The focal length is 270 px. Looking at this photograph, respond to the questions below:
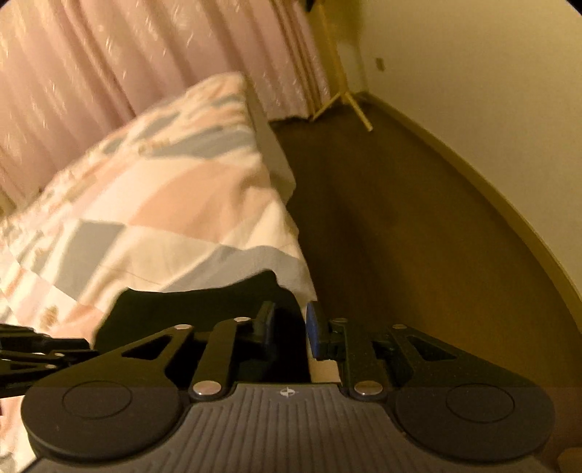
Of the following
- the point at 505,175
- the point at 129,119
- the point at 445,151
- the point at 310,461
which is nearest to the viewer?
the point at 310,461

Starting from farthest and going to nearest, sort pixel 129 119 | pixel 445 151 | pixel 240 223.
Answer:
pixel 129 119, pixel 445 151, pixel 240 223

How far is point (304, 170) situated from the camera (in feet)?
4.663

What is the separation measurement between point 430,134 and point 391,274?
0.840 meters

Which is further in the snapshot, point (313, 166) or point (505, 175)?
point (313, 166)

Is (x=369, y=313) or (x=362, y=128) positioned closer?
(x=369, y=313)

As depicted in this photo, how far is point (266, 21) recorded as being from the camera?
3.934 ft

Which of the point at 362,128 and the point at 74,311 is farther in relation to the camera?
the point at 362,128

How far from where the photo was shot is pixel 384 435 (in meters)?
0.043

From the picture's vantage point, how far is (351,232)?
106.9 centimetres

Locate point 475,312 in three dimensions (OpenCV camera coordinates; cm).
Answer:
(60.7, 19.7, 70.9)

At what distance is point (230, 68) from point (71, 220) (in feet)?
4.647

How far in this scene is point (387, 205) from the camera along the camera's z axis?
1.102m

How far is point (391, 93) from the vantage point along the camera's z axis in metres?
1.380

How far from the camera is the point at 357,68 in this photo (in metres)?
1.565

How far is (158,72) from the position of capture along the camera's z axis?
127.6 cm

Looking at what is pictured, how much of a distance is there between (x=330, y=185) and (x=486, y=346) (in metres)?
0.979

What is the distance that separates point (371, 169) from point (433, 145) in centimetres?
38.0

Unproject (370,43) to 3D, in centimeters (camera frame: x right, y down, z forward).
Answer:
(51.5, -127.6, 125.9)

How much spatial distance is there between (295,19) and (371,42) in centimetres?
48.2

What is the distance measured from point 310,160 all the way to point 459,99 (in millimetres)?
874

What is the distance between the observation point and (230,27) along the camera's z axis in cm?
120.1

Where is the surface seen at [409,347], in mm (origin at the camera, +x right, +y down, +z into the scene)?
(38, 29, 74)
